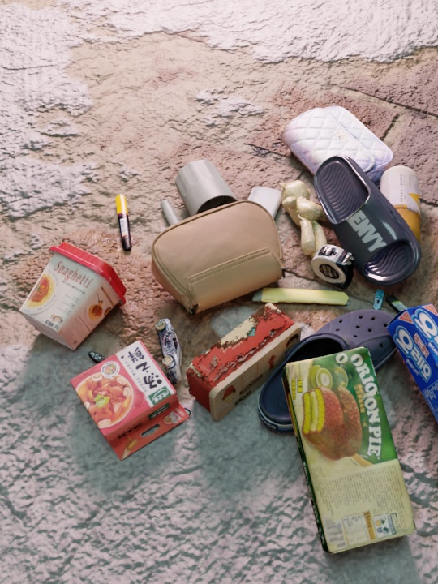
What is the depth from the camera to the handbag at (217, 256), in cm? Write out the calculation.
Edges: (155, 278), (277, 230)
True span across the view ~ 20.6 cm
Span in pixels = sqrt((277 - 155)**2 + (278 - 230)**2) = 131 px
Focal length ~ 740 px
Depth = focal length * true span / span in pixels = 740 * 20.6 / 131 = 116.4 cm
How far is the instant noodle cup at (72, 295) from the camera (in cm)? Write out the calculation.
Edges: (97, 257), (53, 339)
True span across the view ~ 14.1 cm
Span in pixels = sqrt((97 - 53)**2 + (339 - 257)**2) = 93 px
Depth = focal length * true span / span in pixels = 740 * 14.1 / 93 = 112.2 cm
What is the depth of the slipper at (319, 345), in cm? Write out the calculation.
Edges: (258, 413), (393, 317)
True span across the view ~ 23.6 cm
Span in pixels = sqrt((393 - 258)**2 + (413 - 317)**2) = 166 px
Depth = focal length * true span / span in pixels = 740 * 23.6 / 166 = 105.2 cm
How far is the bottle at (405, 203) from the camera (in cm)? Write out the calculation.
Edges: (412, 169), (416, 238)
True span across the view ~ 11.7 cm
Span in pixels = sqrt((416 - 412)**2 + (238 - 169)**2) = 69 px
Depth = focal length * true span / span in pixels = 740 * 11.7 / 69 = 125.5 cm
